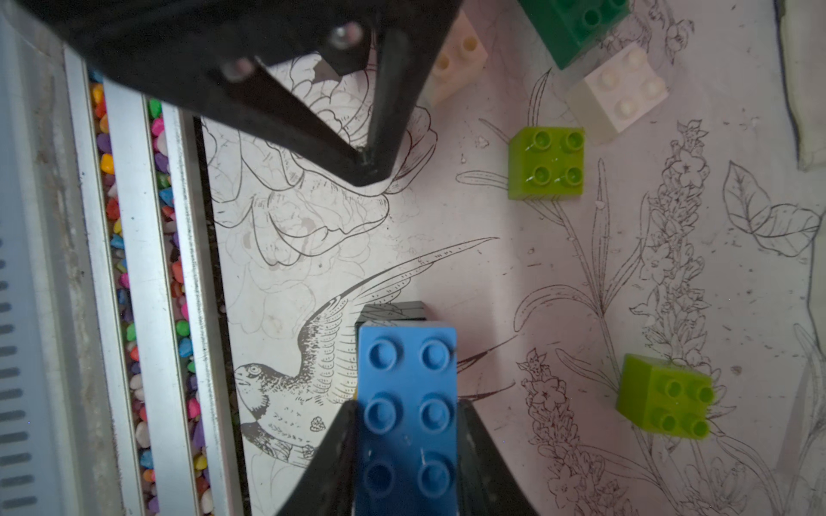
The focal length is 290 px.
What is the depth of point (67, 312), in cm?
15.7
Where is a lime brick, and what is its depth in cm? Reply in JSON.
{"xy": [667, 394], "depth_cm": 14.3}
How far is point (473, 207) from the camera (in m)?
0.165
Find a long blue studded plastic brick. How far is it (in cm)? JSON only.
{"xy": [405, 474], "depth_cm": 8.3}
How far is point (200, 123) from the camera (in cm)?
16.4
